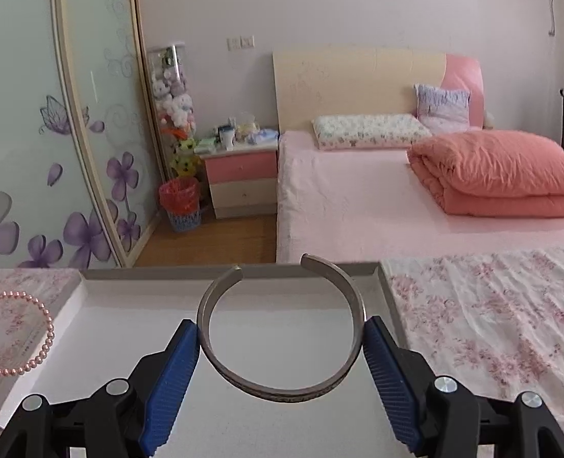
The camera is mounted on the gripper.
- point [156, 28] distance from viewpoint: 168 cm
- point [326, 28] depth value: 171 cm
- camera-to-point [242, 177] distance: 185 cm
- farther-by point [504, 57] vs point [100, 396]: 161 cm
